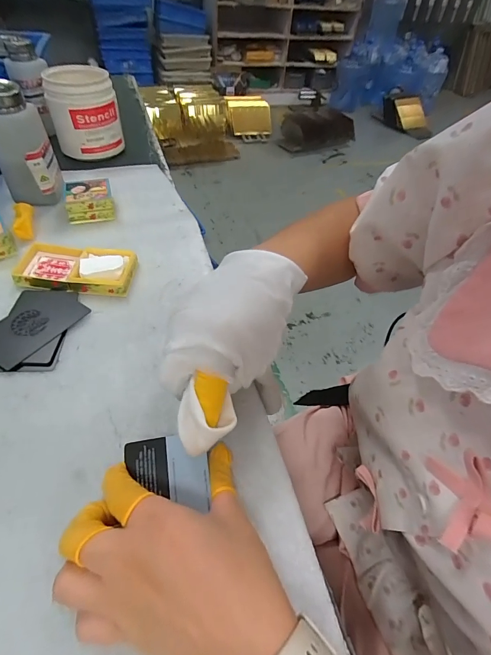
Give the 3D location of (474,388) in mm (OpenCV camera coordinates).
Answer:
(120, 32, 187)

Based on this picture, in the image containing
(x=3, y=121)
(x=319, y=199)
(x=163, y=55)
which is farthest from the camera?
(x=163, y=55)

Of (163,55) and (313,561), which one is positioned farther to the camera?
(163,55)

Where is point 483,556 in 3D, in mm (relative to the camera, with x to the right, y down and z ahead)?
(118, 114, 177)

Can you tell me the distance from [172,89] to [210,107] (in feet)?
1.056

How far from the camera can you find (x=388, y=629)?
0.319m

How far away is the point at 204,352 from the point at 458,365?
147mm

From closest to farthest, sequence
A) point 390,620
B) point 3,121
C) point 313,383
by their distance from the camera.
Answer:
point 390,620 → point 3,121 → point 313,383

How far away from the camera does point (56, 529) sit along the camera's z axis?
21.8 centimetres

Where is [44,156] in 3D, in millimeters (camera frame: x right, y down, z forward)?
(-233, -198, 411)

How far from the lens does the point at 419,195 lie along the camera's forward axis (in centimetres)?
25.3

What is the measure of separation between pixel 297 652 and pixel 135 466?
0.431 feet

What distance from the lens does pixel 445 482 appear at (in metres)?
0.201

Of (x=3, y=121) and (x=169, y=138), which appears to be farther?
(x=169, y=138)

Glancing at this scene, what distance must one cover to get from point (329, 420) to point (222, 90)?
266.3 centimetres

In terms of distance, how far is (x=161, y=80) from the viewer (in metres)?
2.315

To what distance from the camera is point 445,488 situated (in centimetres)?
19.9

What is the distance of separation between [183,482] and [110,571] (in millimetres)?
62

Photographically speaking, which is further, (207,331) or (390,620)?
(390,620)

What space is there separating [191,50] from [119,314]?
269.0 centimetres

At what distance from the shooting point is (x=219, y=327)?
223mm

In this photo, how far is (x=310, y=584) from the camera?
0.696 feet

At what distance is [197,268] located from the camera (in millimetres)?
391
